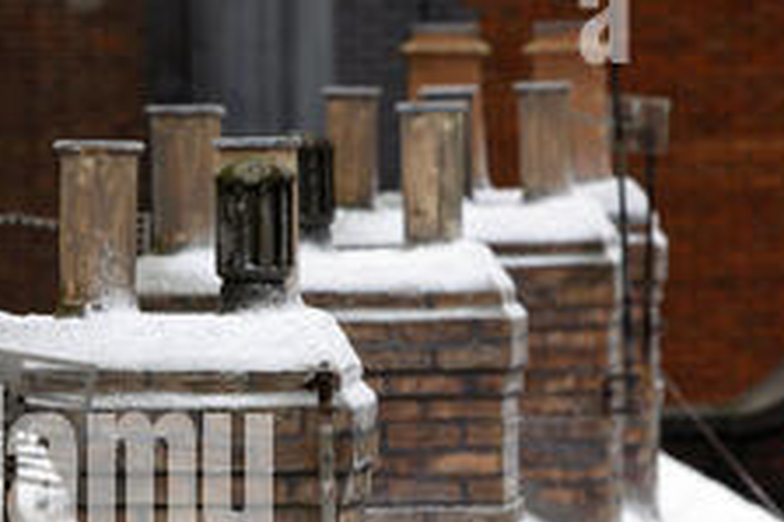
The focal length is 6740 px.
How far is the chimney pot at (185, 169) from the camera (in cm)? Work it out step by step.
Edges: (184, 104), (186, 249)
Physical size ≈ 32.0 cm
Size in the image = √((186 − 184)² + (249 − 104)²) = 145 px
Depth = focal length × physical size / size in the image = 6740 × 32.0 / 145 = 1487.4 cm
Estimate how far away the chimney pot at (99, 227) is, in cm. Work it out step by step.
Edges: (99, 139), (99, 309)
Physical size ≈ 33.0 cm
Size in the image = 309 − 139 = 170 px
Depth = focal length × physical size / size in the image = 6740 × 33.0 / 170 = 1308.4 cm
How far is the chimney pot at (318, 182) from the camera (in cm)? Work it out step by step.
Edges: (315, 135), (318, 244)
Physical size ≈ 27.6 cm
Size in the image = √((318 − 315)² + (244 − 135)²) = 109 px
Depth = focal length × physical size / size in the image = 6740 × 27.6 / 109 = 1706.6 cm
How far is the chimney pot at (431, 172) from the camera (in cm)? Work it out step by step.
Edges: (429, 101), (436, 244)
Physical size ≈ 37.2 cm
Size in the image = √((436 − 429)² + (244 − 101)²) = 143 px
Depth = focal length × physical size / size in the image = 6740 × 37.2 / 143 = 1753.3 cm
